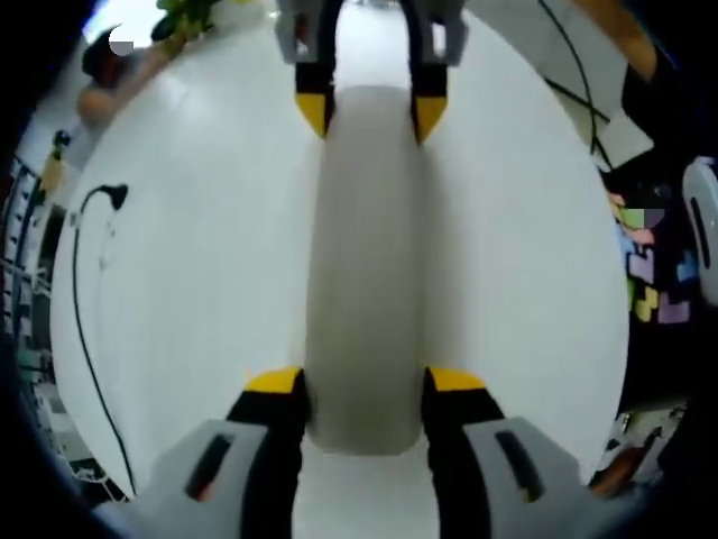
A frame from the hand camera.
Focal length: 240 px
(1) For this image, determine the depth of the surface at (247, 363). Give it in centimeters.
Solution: 12.2 centimeters.
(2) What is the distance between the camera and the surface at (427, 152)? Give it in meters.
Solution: 0.153 meters.
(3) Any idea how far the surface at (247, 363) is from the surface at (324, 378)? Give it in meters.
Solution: 0.064 meters.
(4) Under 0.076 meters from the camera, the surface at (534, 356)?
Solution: No.
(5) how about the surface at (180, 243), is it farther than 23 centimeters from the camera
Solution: No.
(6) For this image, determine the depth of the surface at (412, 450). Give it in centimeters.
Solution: 10.6 centimeters.
